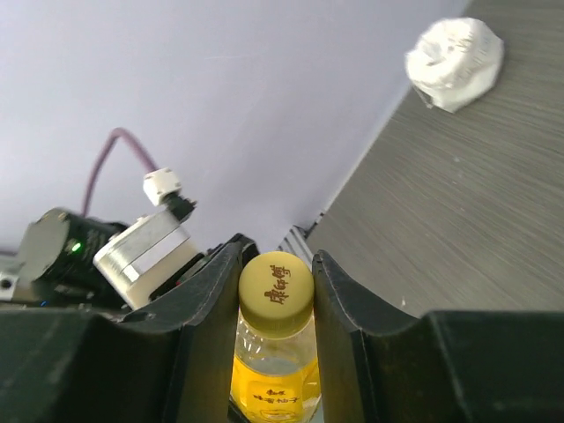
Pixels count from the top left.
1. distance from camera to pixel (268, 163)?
approximately 0.826 m
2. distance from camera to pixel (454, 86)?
approximately 0.586 m
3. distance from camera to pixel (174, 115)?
approximately 0.699 m
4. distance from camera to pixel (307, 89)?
approximately 0.759 m
